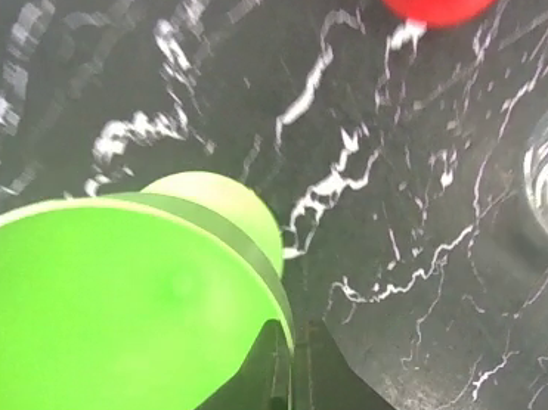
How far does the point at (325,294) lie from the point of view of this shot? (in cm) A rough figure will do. 36 centimetres.
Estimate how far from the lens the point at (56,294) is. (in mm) 163 millimetres.
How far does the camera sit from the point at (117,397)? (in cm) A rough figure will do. 17 centimetres.
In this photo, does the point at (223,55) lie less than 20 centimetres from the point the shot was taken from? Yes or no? No.
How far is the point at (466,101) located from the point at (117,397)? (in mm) 248 millimetres.
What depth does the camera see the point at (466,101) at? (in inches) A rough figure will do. 13 inches.
